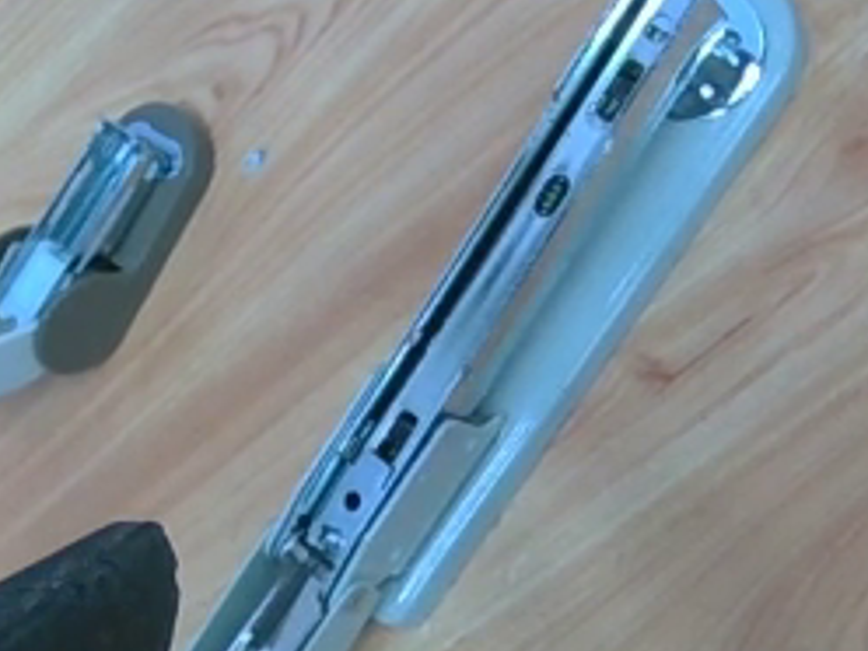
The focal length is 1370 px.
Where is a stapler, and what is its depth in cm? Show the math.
Pixel: (687, 71)
Endpoints: (314, 468), (463, 565)
Apparent span = √((463 - 314)² + (565 - 468)²) = 178 px
Physical span ≈ 3.7 cm
Distance from the camera = focal length · physical span / apparent span = 1370 · 3.7 / 178 = 28.5 cm
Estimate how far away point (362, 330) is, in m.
0.304
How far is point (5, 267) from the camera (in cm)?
31.2
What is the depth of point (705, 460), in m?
0.273
